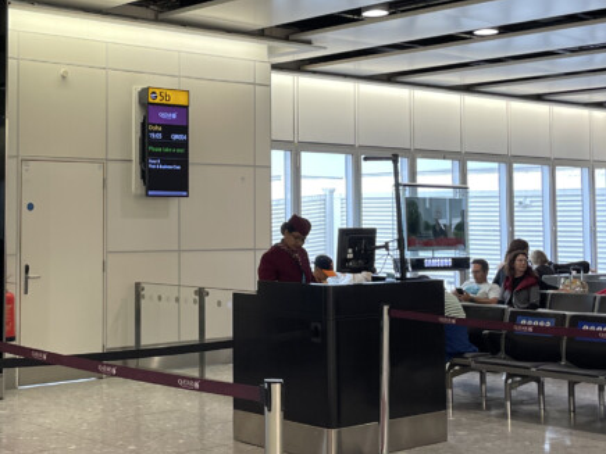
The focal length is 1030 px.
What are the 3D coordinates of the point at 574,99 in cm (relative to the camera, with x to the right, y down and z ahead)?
(480, -232, 1920)

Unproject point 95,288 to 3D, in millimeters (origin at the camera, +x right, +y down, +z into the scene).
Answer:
(-2136, 634, 10507)

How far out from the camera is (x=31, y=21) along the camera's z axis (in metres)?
9.99

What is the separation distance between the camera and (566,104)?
19.6m

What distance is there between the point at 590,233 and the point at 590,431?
12417 mm

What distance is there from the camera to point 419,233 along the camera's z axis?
55.5 feet

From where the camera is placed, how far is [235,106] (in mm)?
12112

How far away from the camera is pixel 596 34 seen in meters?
12.1

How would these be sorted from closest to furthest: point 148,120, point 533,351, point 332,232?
point 533,351, point 148,120, point 332,232

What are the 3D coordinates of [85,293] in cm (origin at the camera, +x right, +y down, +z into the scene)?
(-222, 69, 1041)

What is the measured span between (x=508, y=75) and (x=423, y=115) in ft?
5.26

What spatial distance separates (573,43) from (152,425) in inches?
297

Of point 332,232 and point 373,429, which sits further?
point 332,232

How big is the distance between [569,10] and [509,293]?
288cm

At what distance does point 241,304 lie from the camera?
292 inches

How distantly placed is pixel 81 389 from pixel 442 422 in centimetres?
374

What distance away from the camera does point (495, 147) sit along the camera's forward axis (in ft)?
59.4

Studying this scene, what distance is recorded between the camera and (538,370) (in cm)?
850

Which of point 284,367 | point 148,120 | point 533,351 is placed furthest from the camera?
point 148,120

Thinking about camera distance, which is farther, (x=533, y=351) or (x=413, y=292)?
(x=533, y=351)

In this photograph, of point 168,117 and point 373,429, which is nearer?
point 373,429

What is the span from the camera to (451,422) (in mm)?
8502

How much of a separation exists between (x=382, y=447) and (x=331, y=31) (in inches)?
235
